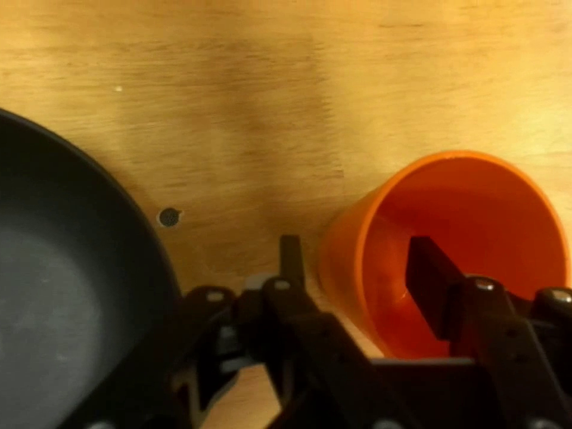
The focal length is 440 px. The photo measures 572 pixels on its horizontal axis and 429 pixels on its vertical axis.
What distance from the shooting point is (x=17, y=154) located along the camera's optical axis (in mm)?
153

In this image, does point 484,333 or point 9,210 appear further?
point 9,210

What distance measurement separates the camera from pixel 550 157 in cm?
24.7

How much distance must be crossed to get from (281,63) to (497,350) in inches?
6.80

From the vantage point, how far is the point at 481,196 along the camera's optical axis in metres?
0.167

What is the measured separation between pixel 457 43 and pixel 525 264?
13.7cm

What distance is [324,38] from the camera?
0.226 metres

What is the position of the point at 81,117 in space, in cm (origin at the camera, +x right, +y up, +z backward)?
(-9.5, 4.5, -20.1)

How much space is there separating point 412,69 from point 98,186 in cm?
17.1

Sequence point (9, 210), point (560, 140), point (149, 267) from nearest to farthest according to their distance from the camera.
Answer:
point (149, 267)
point (9, 210)
point (560, 140)

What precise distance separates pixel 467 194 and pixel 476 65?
10.8 centimetres

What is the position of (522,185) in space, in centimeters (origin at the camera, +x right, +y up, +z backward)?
(7.9, 1.0, -14.8)

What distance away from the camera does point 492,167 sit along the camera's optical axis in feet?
0.481

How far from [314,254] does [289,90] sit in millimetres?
83

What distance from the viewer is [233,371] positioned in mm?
118

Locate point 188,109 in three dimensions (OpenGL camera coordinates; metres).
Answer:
(-0.047, 0.050, -0.210)

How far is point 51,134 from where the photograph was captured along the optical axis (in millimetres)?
134

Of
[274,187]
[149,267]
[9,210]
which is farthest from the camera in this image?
[274,187]

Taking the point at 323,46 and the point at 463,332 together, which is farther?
the point at 323,46

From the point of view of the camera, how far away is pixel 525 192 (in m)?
0.150

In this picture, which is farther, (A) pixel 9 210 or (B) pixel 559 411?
(A) pixel 9 210

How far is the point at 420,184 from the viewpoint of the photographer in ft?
0.594

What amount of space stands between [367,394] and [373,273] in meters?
0.149
